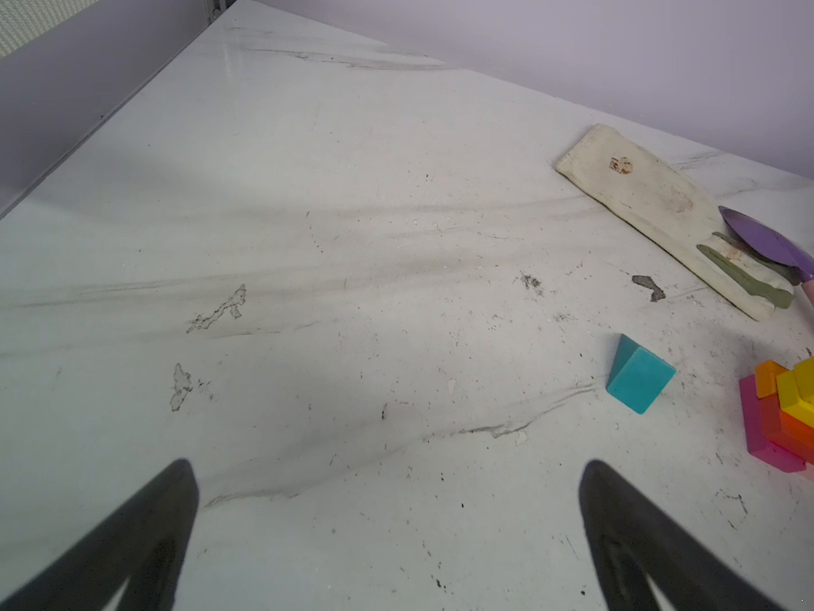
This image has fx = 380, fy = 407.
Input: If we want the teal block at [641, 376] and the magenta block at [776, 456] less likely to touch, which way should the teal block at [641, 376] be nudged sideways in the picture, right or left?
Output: Left.
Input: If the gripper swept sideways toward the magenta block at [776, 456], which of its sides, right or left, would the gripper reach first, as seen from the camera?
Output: Left.
